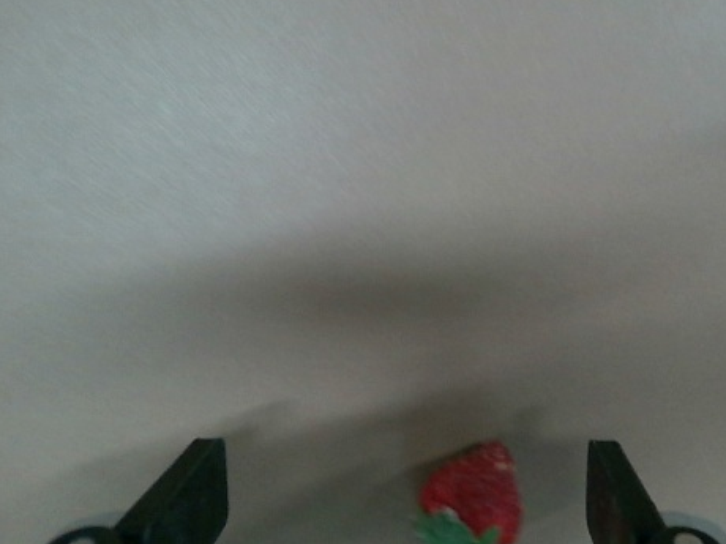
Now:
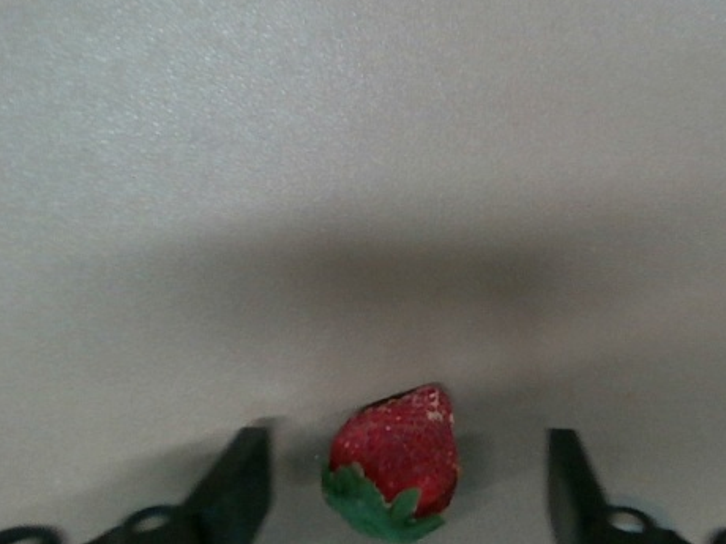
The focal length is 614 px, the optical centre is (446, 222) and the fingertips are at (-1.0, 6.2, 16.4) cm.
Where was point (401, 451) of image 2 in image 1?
[481, 496]
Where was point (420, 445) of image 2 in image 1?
[494, 491]
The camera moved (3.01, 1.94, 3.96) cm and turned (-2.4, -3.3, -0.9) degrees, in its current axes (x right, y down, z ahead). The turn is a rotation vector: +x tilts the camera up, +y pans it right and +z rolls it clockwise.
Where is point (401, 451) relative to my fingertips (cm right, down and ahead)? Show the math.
Match in image 1: (481, 496)
Lens distortion: small
Corrected for the turn = (481, 496) rotated by (2.4, 3.3, 0.9) degrees = (512, 468)
Parallax in x = 512 − 401 = 111 px
Pixels from centre = 512 − 446 = 66 px
Depth = (focal length × move right − pixels from centre × move ahead) ÷ parallax = (614 × 3.01 − 66 × 3.96) ÷ 111 = (1848.14 − 261.36) ÷ 111 = 1586.78 ÷ 111 = 14.3 cm
Right of the camera = (x − centre x) × depth ÷ focal length = (401 − 446) × 14.3 ÷ 614 = -1.0 cm
Down from the camera = (y − centre y) × depth ÷ focal length = (451 − 222) × 14.3 ÷ 614 = 5.3 cm
From the fingertips = (right, down, depth) − fingertips = (-1.0, 5.3, 14.3) − (-1.0, 6.2, 16.4) = (0.0, -0.9, -2.1) cm
If I closed now, would that point be between the fingertips? maybe
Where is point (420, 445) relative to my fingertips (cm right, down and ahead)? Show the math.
Match in image 1: (494, 491)
Lens distortion: small
Corrected for the turn = (494, 491) rotated by (2.4, 3.3, 0.9) degrees = (525, 463)
Parallax in x = 525 − 420 = 105 px
Pixels from centre = 525 − 446 = 79 px
Depth = (focal length × move right − pixels from centre × move ahead) ÷ parallax = (614 × 3.01 − 79 × 3.96) ÷ 105 = (1848.14 − 312.84) ÷ 105 = 1535.3 ÷ 105 = 14.6 cm
Right of the camera = (x − centre x) × depth ÷ focal length = (420 − 446) × 14.6 ÷ 614 = -0.6 cm
Down from the camera = (y − centre y) × depth ÷ focal length = (445 − 222) × 14.6 ÷ 614 = 5.3 cm
From the fingertips = (right, down, depth) − fingertips = (-0.6, 5.3, 14.6) − (-1.0, 6.2, 16.4) = (0.4, -0.9, -1.8) cm
If I closed now, would that point be between the fingertips? maybe
